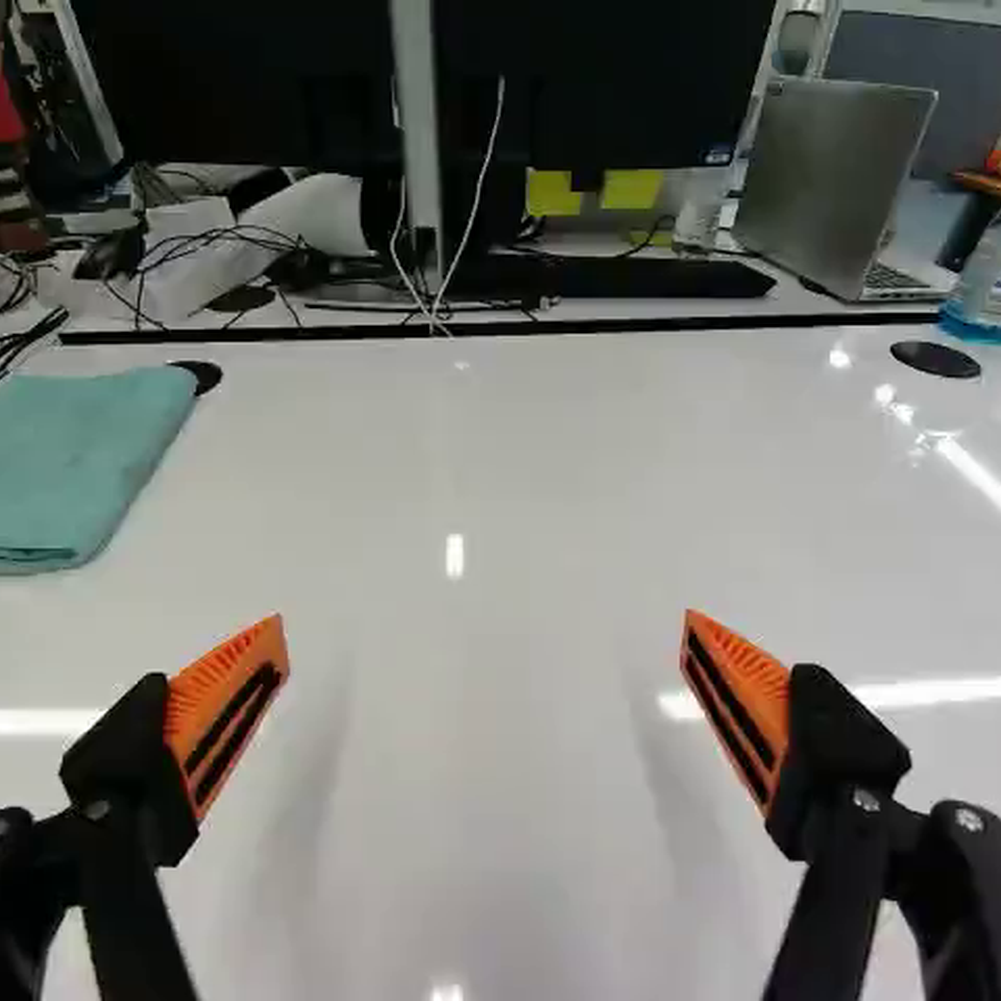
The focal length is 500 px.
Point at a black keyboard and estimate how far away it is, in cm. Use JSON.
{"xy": [501, 276], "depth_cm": 66.5}
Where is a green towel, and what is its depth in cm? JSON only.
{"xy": [19, 480], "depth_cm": 35.4}
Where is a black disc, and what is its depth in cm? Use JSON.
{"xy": [924, 355], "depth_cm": 55.5}
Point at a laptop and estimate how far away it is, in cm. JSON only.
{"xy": [835, 140], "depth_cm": 59.5}
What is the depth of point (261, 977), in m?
0.173
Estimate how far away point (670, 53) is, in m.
0.526
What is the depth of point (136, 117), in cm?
55.8
